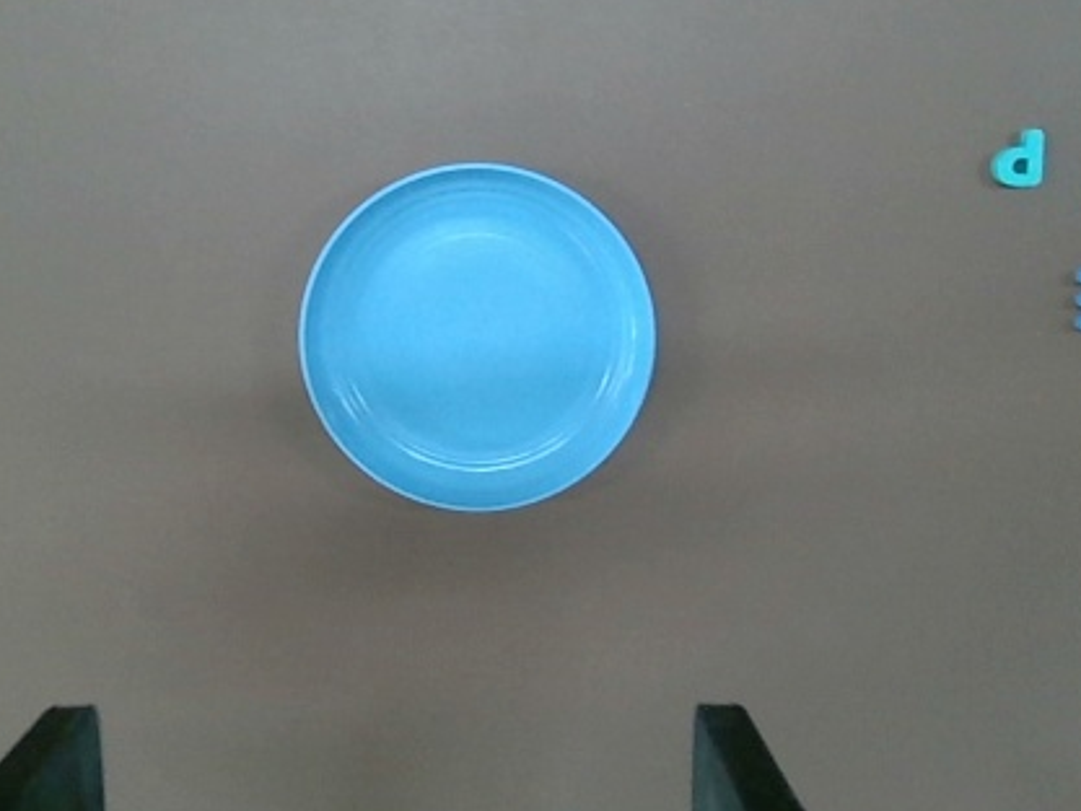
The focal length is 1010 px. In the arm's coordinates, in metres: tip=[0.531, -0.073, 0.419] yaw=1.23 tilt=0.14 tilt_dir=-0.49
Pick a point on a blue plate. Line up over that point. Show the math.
Blue plate: pixel (478, 340)
Where the gripper would land: (460, 295)
Offset right in the image ≈ 0.009 m
Offset up in the image ≈ -0.026 m
Image right, in the arm's axes = (cos(yaw), sin(yaw)) = (cos(1.23), sin(1.23)) = (0.334, 0.942)
Image up, in the arm's axes = (-sin(yaw), cos(yaw)) = (-0.942, 0.334)
Move = offset right × image right + offset up × image up = 0.009 × (0.334, 0.942) + (-0.026) × (-0.942, 0.334) = (0.027, 0.000) m
Target = tip + move = (0.531, -0.073) + (0.027, 0.000) = (0.558, -0.073) m
Distance to move = √(0.027² + 0.000²) = 0.027 m
Already lined up (within 0.02 m)? 0.027 ≥ 0.02, so no
